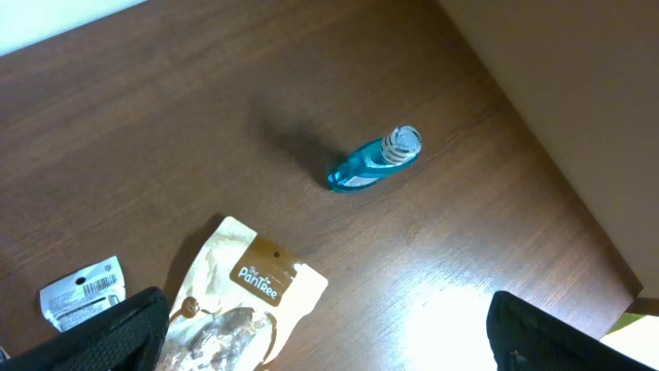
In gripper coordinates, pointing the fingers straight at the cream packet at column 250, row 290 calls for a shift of 9.0 cm to the left and 20.1 cm down.
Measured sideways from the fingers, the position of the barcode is 24.9 cm to the left.
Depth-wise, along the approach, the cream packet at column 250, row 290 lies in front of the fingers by 22.9 cm.
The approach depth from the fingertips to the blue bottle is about 24.1 cm.
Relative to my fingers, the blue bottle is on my right.
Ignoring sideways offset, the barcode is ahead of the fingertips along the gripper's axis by 22.3 cm.
